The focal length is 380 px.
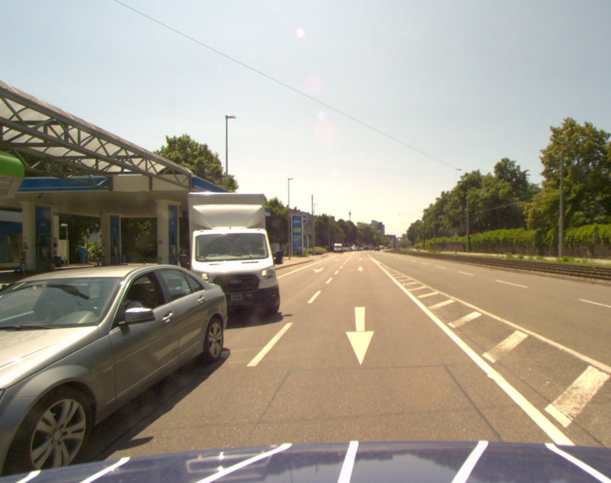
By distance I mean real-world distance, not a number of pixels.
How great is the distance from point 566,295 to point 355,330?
8.10 meters

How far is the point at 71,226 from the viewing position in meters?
44.6

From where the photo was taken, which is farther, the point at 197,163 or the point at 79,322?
the point at 197,163

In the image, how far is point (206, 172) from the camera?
49.8m

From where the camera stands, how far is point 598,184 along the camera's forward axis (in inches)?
1371

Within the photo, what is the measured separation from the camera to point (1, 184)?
35.6 feet

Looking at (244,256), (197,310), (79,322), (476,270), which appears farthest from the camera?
(476,270)

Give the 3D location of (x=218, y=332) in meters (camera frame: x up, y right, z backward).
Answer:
(-1.34, -1.23, -5.83)

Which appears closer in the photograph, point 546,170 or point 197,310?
point 197,310

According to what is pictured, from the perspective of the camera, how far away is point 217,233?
1066 centimetres

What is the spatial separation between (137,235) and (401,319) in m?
58.5

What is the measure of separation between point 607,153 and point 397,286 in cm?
3811

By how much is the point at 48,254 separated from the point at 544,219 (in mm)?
45672

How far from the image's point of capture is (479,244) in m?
60.8

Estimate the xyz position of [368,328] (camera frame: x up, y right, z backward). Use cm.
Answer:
(-179, 134, -767)

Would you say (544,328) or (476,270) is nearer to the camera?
(544,328)

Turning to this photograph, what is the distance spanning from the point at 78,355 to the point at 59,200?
26968mm

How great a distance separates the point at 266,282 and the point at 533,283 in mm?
12149

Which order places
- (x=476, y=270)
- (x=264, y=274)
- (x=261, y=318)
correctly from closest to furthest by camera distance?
1. (x=264, y=274)
2. (x=261, y=318)
3. (x=476, y=270)

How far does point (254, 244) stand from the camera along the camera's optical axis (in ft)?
38.0

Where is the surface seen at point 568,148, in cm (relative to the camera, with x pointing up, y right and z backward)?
(984, 2800, -3739)

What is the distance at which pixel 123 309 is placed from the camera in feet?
15.2

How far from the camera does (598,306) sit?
8.92 meters
